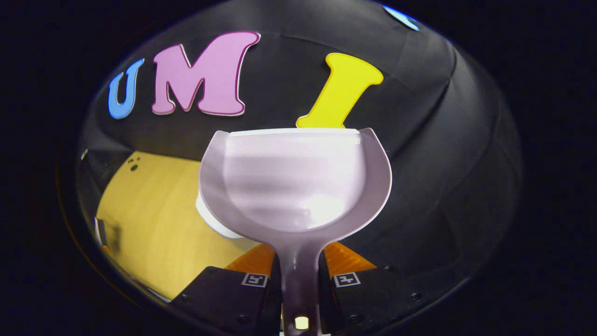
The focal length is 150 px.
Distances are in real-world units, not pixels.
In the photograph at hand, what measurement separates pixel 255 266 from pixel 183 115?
44.8 centimetres

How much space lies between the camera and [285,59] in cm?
22.4

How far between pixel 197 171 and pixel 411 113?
711mm

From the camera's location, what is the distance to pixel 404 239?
48.8 centimetres

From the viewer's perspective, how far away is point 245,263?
81mm

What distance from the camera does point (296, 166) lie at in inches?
6.74

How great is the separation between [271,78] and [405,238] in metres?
0.823

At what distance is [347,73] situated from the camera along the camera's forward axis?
0.248 metres

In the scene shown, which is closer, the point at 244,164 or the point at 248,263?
the point at 248,263

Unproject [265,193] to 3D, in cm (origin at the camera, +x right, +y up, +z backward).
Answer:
(-3.8, -2.8, -16.3)

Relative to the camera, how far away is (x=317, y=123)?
0.359m

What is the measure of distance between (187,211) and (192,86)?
1.241ft

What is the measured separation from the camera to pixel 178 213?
0.301m

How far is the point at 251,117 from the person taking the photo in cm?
34.1

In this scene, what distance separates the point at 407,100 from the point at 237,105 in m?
0.442

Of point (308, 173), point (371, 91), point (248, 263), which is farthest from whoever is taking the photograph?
point (371, 91)

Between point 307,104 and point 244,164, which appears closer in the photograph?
point 244,164

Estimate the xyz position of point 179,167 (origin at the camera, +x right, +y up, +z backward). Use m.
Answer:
(-0.441, 0.018, -0.420)

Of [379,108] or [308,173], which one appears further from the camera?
[379,108]

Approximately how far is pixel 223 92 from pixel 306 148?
0.275m

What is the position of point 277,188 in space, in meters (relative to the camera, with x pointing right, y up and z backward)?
(-0.025, -0.022, -0.165)

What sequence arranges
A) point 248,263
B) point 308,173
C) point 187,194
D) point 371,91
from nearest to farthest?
point 248,263 → point 308,173 → point 371,91 → point 187,194

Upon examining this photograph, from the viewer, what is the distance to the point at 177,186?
36.0cm
